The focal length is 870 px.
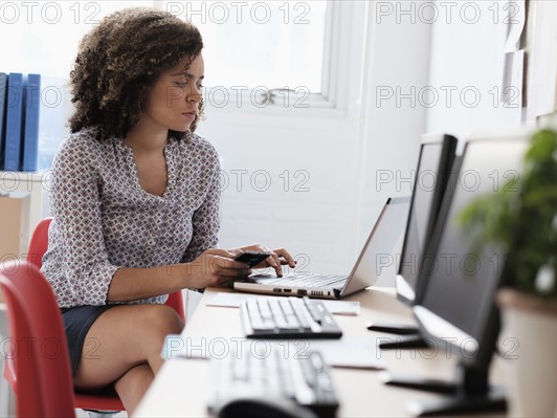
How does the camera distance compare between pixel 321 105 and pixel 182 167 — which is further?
pixel 321 105

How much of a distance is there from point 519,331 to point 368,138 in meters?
2.41

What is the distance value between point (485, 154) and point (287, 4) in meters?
2.21

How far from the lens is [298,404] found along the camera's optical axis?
967 mm

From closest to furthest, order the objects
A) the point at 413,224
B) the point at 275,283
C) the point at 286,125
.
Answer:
1. the point at 413,224
2. the point at 275,283
3. the point at 286,125

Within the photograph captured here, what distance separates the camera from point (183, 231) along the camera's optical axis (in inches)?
84.3

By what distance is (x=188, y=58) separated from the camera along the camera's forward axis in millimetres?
2132

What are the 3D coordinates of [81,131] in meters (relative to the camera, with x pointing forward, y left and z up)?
(2.07, 0.47, 0.19)

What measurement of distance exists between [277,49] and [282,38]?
0.05 metres

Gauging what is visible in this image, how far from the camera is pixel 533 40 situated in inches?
70.0

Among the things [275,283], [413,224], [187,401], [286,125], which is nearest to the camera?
[187,401]

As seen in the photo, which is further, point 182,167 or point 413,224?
point 182,167

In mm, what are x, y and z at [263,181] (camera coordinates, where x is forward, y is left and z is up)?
(3214, 56, 101)

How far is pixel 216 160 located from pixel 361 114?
3.39 ft

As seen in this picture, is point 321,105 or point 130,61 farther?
point 321,105

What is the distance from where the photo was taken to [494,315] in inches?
35.8

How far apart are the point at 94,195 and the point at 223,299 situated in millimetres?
424

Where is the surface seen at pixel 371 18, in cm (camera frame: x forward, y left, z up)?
(309, -33, 68)

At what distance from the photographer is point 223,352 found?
1287 mm

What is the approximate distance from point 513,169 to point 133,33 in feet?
4.22

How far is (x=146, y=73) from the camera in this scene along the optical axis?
211 cm

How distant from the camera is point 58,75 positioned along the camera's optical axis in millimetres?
3268

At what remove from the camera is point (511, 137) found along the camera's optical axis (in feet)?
3.57
